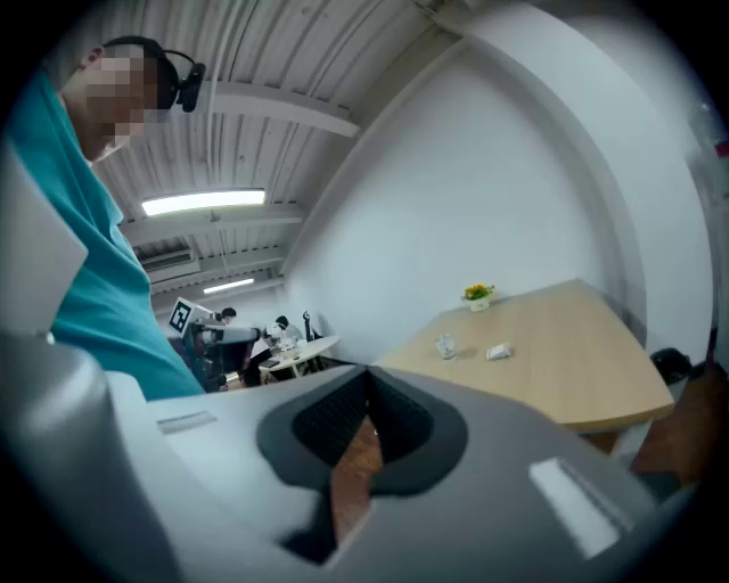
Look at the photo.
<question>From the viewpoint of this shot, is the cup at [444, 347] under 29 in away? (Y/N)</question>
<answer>Y</answer>
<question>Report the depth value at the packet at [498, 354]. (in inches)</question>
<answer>about 18 in</answer>
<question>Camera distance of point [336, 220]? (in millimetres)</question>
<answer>about 2169 mm</answer>
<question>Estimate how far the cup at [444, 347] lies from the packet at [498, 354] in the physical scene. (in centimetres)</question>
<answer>about 19 cm</answer>
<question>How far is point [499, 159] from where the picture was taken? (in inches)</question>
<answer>about 29 in</answer>
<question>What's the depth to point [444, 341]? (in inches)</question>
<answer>about 23 in</answer>
